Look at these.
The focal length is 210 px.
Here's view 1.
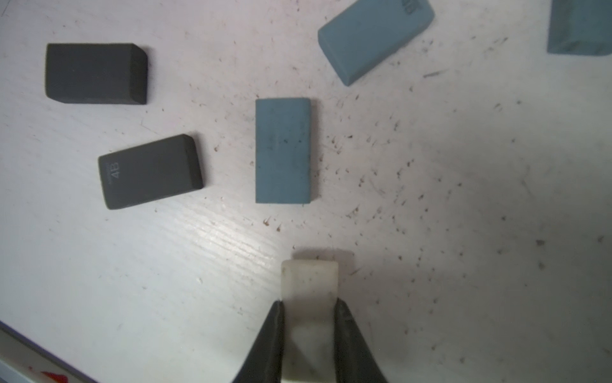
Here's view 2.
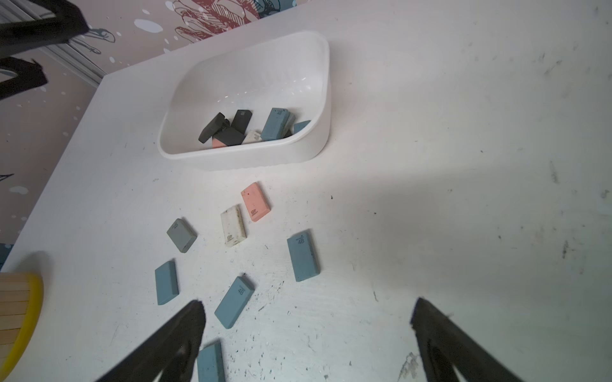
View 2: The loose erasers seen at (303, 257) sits 23 centimetres from the camera.
